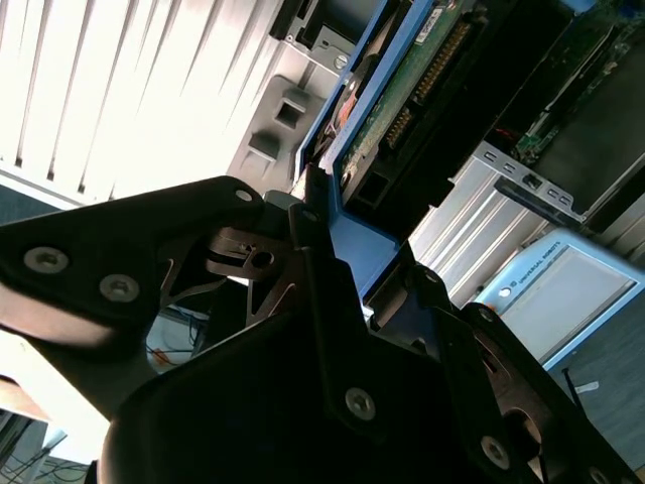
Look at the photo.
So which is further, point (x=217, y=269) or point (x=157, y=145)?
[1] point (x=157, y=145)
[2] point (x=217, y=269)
1
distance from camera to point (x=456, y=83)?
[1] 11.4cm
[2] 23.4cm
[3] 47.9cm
1
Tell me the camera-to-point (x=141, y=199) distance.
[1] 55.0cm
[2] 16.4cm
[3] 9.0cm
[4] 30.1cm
3
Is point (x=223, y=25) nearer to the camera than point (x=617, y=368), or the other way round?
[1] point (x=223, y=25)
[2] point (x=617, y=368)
1
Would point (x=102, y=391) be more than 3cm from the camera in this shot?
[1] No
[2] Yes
2
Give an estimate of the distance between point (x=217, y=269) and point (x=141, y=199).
2.7cm
